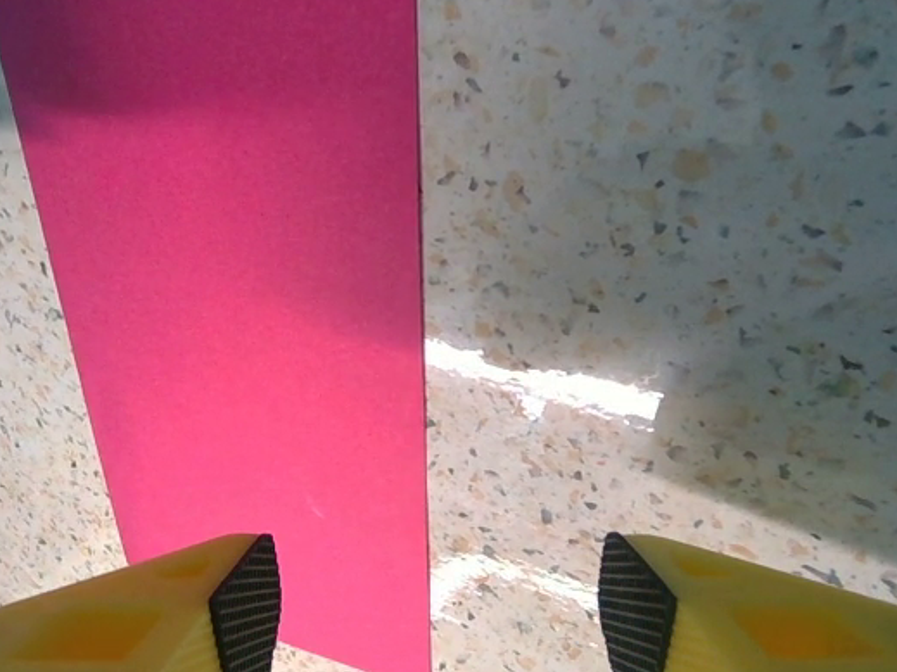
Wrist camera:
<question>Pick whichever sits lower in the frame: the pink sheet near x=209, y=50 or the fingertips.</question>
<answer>The fingertips</answer>
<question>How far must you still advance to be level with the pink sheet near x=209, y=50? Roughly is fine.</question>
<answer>Around 5cm</answer>
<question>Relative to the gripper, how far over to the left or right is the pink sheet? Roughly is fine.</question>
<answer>Left: 4cm</answer>
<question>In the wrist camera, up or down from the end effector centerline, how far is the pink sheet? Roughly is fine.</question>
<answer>Up: 6cm</answer>
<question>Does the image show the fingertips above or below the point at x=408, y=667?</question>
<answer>Above</answer>
